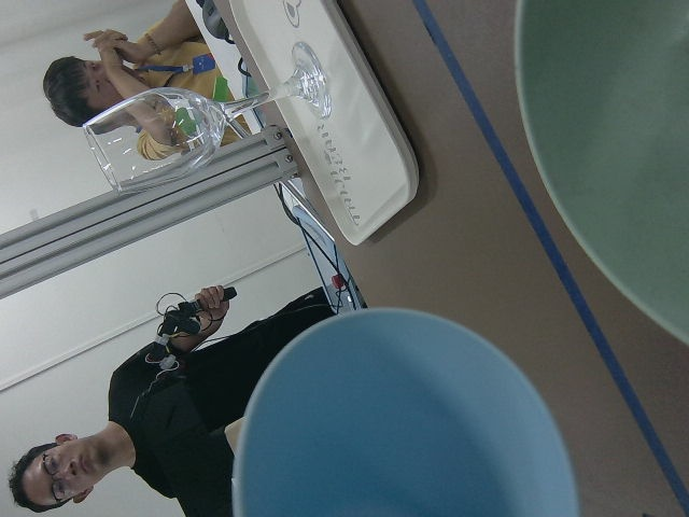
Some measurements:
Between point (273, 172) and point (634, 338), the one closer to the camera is point (634, 338).
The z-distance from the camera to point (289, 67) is 49.9 cm.
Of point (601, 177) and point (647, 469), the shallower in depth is point (601, 177).
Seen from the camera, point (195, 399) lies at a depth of 115.8 cm.
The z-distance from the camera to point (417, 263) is 42.9 cm.
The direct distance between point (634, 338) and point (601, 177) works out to 11.6 cm.
